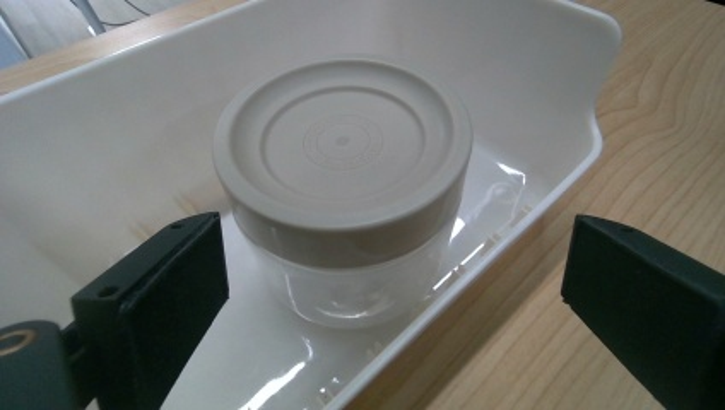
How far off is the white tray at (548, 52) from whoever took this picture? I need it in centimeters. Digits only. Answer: 17.1
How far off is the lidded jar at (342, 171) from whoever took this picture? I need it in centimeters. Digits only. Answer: 10.9
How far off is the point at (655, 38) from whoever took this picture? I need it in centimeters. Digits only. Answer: 30.0
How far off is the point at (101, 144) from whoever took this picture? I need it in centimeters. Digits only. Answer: 15.3
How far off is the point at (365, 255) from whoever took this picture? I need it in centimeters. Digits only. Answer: 9.8
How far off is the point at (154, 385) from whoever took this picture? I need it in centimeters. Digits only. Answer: 6.5
